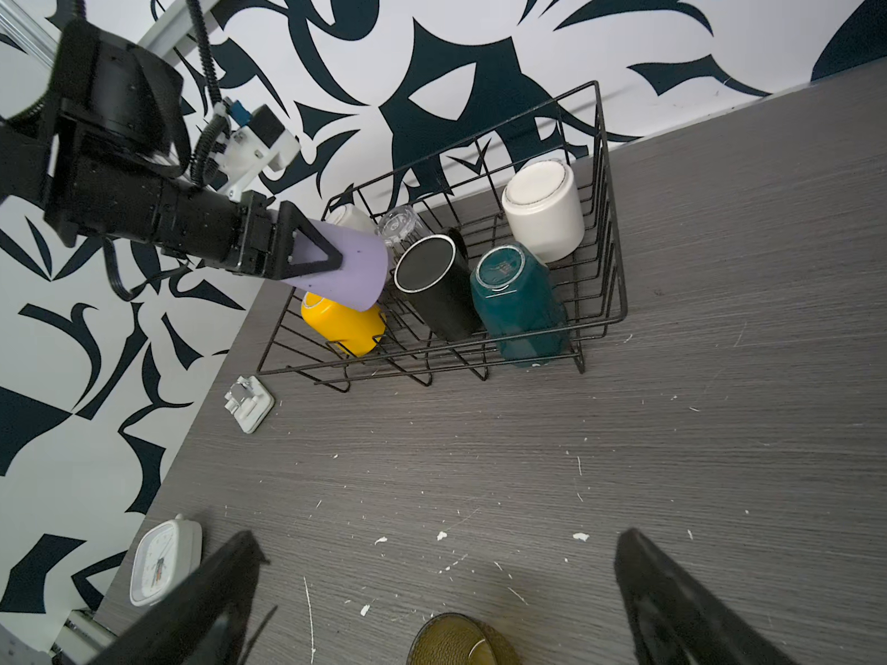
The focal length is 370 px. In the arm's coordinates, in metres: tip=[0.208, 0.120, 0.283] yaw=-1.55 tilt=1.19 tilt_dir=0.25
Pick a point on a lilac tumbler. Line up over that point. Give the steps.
Lilac tumbler: at (362, 273)
Spot straight below the gripper: (617, 612)
Gap right in the picture ≈ -0.165 m
Gap up in the picture ≈ 0.295 m
Picture right, in the arm's axes = (cos(yaw), sin(yaw)) = (cos(-1.55), sin(-1.55)) = (0.021, -1.000)
Picture up, in the arm's axes = (-sin(yaw), cos(yaw)) = (1.000, 0.021)
Move = gap right × picture right + gap up × picture up = -0.165 × (0.021, -1.000) + 0.295 × (1.000, 0.021) = (0.292, 0.171) m
New position = tip + move = (0.208, 0.120) + (0.292, 0.171) = (0.500, 0.291) m
Length of the move = √(0.292² + 0.171²) = 0.338 m
Lined up to begin with (within 0.02 m)? 0.338 ≥ 0.02, so no
